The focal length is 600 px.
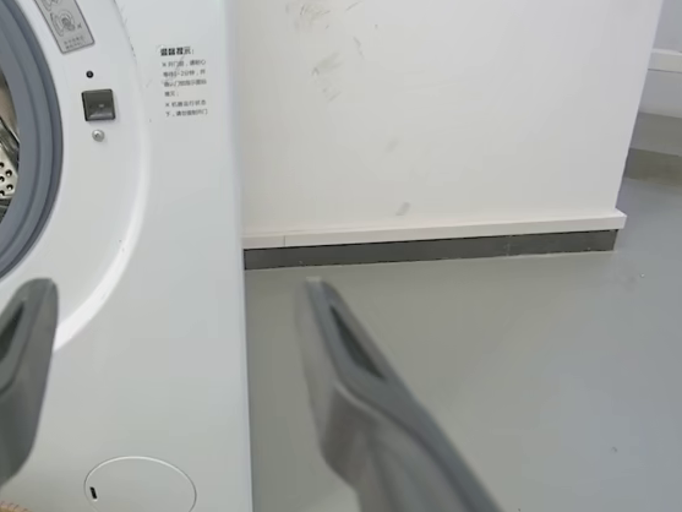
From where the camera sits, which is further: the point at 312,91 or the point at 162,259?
the point at 312,91

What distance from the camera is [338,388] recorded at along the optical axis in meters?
0.087

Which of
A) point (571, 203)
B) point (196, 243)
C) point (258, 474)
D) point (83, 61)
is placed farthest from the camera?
point (571, 203)

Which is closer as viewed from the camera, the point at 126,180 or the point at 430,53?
the point at 126,180

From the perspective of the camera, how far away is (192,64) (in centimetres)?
39.2

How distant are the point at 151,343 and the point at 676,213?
1.237 m

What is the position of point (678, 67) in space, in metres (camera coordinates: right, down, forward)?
(0.770, -0.443, 1.669)

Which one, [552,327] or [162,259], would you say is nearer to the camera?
[162,259]

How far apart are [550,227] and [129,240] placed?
93.3 cm

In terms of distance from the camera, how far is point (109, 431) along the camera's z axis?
53.6cm

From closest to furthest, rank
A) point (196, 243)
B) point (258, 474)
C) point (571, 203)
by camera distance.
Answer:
point (196, 243)
point (258, 474)
point (571, 203)

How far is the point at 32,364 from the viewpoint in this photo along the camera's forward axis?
86mm

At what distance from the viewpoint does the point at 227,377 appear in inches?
20.73

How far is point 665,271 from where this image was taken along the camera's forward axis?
121.8cm

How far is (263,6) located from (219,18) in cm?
62.6

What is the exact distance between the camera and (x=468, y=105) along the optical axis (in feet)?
3.608

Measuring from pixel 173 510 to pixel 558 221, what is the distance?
892 mm

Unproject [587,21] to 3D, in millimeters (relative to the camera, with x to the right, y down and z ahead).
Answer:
(371, -367, 1077)

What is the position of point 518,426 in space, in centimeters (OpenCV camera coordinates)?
(21.8, 21.9, 85.8)

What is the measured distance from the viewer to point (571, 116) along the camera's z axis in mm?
1151

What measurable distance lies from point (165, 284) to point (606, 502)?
1.887ft

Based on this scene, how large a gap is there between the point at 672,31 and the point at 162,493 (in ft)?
5.021

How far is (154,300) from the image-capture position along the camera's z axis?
47.3 cm
